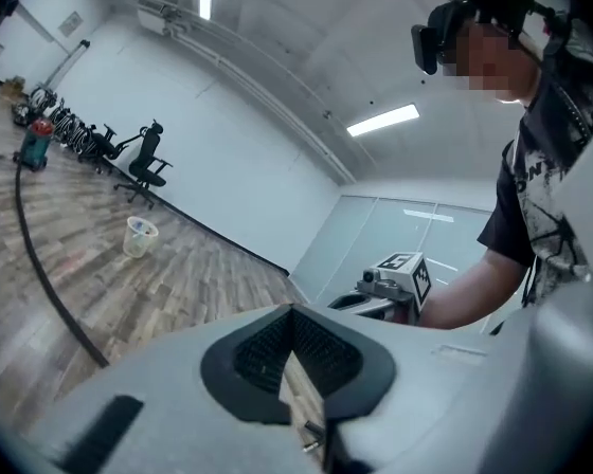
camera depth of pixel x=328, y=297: 2.59 metres
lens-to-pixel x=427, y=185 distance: 2.05 metres
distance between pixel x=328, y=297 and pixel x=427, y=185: 2.38 metres
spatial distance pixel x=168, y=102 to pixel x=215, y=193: 2.01 metres
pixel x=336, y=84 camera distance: 2.18 metres
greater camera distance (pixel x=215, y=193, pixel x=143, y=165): pixel x=215, y=193
